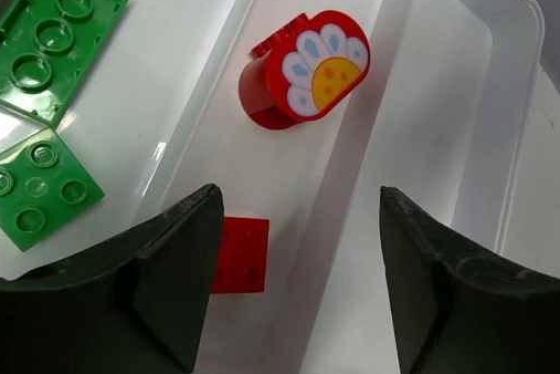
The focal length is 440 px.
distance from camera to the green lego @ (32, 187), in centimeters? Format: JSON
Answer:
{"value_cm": 14.5}
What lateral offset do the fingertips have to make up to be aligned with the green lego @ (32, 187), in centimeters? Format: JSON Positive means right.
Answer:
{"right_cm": -9.0}
